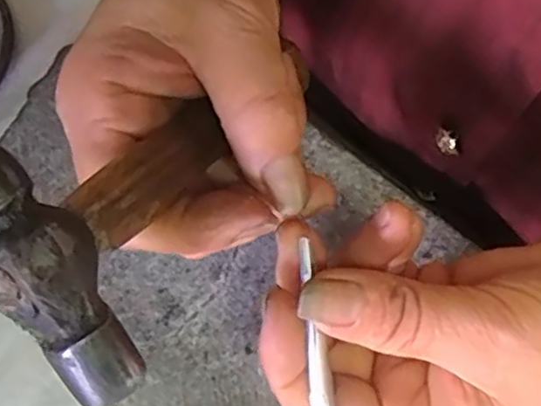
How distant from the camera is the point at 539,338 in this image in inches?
7.02

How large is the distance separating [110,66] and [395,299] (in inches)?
4.04

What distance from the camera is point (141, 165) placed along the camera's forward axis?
0.178 metres

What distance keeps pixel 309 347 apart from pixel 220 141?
67 millimetres

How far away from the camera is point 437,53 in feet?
0.831

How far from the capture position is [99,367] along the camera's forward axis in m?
0.150

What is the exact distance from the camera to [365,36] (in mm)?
263

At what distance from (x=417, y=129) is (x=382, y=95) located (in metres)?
0.021

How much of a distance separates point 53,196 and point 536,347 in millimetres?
207

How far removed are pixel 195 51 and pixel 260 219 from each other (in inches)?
1.98

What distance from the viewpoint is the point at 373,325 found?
185mm

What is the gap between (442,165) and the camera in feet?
0.993

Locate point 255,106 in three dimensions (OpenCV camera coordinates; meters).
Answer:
(-0.004, -0.026, 0.187)

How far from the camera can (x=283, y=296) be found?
0.186 m

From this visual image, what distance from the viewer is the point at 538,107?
0.776 feet

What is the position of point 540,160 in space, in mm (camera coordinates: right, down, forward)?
(98, -15, 247)

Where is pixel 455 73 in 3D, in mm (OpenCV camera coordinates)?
(68, -46, 253)
